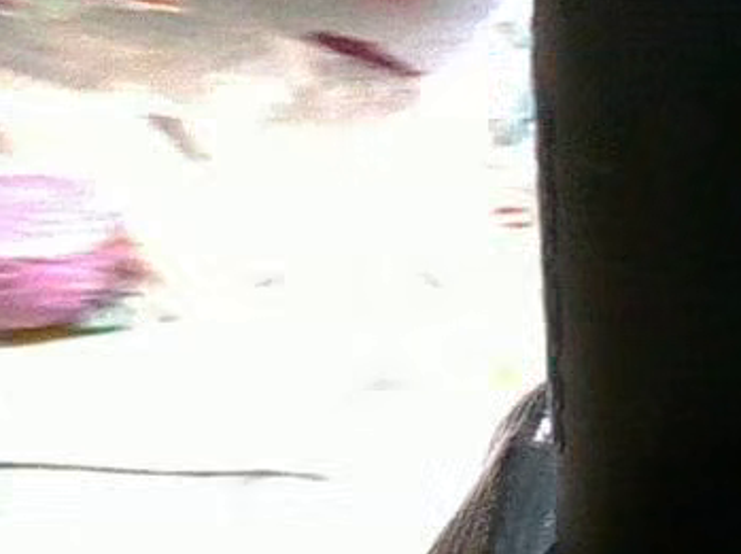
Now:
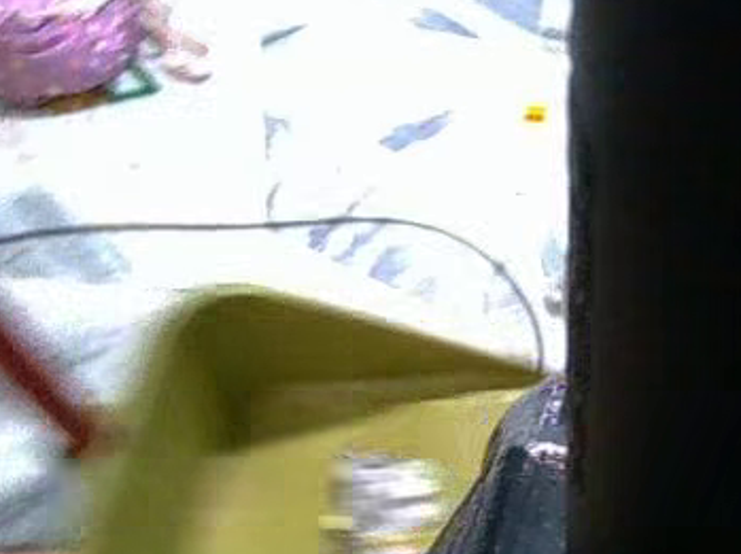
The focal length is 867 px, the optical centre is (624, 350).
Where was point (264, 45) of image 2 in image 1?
[252, 287]
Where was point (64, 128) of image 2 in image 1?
[17, 359]
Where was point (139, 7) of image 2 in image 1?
[119, 249]
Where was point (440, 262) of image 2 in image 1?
[360, 525]
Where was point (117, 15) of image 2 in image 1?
[94, 255]
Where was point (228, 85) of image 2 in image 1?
[196, 323]
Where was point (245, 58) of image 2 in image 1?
[225, 300]
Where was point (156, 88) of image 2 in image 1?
[121, 326]
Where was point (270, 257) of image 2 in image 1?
[178, 508]
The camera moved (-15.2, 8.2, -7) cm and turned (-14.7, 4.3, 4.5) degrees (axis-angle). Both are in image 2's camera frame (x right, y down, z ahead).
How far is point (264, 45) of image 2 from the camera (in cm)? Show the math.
Match in image 1: (252, 287)
Lens distortion: small
Without the rotation = (252, 287) rotated by (14.7, -4.3, -4.5) degrees = (137, 83)
Disparity in x = 137 - 264 = -127 px
Pixels from centre = 137 - 624 = -487 px
Depth = (focal length * move right - pixels from centre * move ahead) / disparity = (867 * (-15.2) - (-487) * (-7)) / (-127) = (-13178.4 - 3409) / (-127) = -16587.4 / (-127) = 130.6 cm
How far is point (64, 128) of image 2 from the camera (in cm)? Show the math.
Match in image 1: (17, 359)
Lens distortion: small
Without the rotation = (17, 359) rotated by (14.7, -4.3, -4.5) degrees = (-109, 181)
Disparity in x = -109 - 64 = -173 px
Pixels from centre = -109 - 624 = -733 px
Depth = (focal length * move right - pixels from centre * move ahead) / disparity = (867 * (-15.2) - (-733) * (-7)) / (-173) = (-13178.4 - 5131) / (-173) = -18309.4 / (-173) = 105.8 cm
